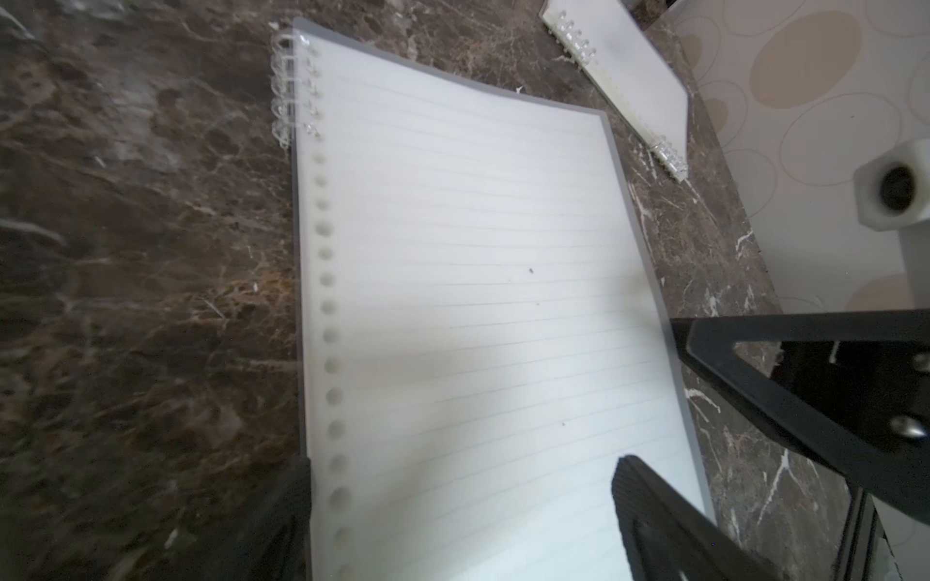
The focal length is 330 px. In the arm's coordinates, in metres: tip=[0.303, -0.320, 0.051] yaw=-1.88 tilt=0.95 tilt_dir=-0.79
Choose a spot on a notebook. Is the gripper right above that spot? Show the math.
Notebook: pixel (492, 368)
Where the gripper would land: (410, 460)
Gap right in the picture ≈ 0.036 m
Gap up in the picture ≈ 0.033 m
Picture right, in the arm's axes = (cos(yaw), sin(yaw)) = (cos(-1.88), sin(-1.88)) = (-0.304, -0.953)
Picture up, in the arm's axes = (-sin(yaw), cos(yaw)) = (0.953, -0.304)
Move = gap right · picture right + gap up · picture up = 0.036 · (-0.304, -0.953) + 0.033 · (0.953, -0.304) = (0.021, -0.044) m
Target = tip + move = (0.303, -0.320) + (0.021, -0.044) = (0.324, -0.364) m
Distance to move = √(0.021² + (-0.044)²) = 0.049 m
Lined up (within 0.02 m)? 0.049 ≥ 0.02, so no
